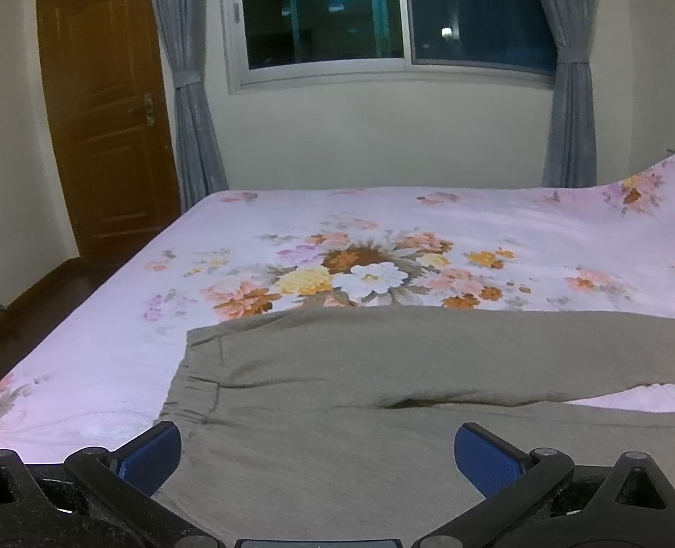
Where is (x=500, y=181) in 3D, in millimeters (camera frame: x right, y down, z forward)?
(833, -493, 2000)

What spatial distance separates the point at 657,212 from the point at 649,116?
135.6 cm

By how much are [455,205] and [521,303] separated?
1.879ft

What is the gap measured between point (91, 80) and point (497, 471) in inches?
101.90

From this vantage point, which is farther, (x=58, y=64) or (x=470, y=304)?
(x=58, y=64)

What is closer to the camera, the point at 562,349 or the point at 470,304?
the point at 562,349

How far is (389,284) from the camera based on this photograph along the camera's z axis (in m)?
0.73

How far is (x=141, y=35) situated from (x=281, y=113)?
2.982 feet

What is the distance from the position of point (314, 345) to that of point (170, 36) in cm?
182.5

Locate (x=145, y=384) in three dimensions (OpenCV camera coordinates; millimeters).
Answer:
(-264, 146, 515)

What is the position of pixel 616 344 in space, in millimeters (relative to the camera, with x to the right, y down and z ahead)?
(420, 91, 521)

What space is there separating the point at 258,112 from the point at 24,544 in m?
2.15

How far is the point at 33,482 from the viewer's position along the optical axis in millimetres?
62

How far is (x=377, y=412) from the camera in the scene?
0.44m

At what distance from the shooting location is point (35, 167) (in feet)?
6.62

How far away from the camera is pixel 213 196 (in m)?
1.40

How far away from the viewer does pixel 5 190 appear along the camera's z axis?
179.3 cm

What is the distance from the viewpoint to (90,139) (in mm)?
2058

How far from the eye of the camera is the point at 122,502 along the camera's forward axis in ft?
0.21

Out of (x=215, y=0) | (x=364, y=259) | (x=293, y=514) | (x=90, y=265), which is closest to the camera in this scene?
(x=293, y=514)

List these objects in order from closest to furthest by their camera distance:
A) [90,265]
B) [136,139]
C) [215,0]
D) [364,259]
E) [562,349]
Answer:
1. [562,349]
2. [364,259]
3. [215,0]
4. [136,139]
5. [90,265]

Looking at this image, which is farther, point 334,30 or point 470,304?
point 334,30

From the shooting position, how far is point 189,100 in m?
1.83
